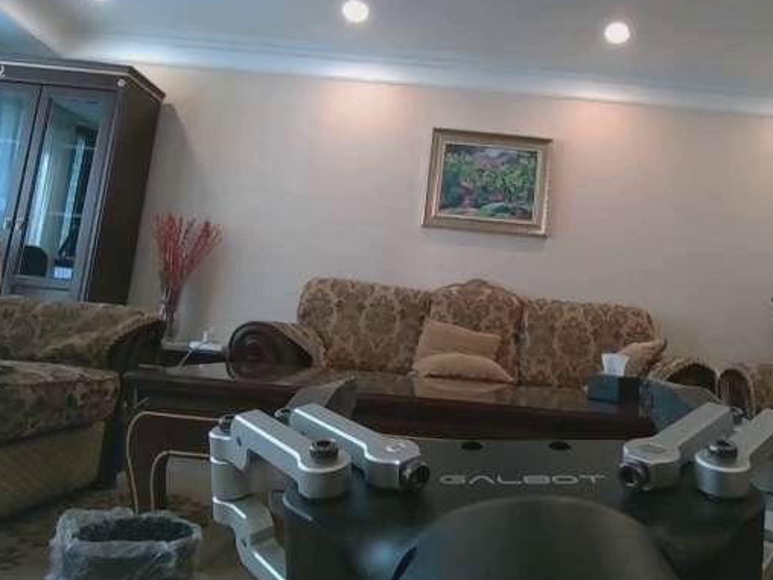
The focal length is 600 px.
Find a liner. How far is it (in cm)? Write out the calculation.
Location: (122, 553)
Edges: (50, 557), (195, 557)
Apparent size = 195 - 50 = 145 px
True size ≈ 23.6 cm
Depth = focal length × true size / apparent size = 600 × 23.6 / 145 = 97.7 cm
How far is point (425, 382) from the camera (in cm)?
205.9
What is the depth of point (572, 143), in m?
3.91
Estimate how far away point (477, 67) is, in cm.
396.3
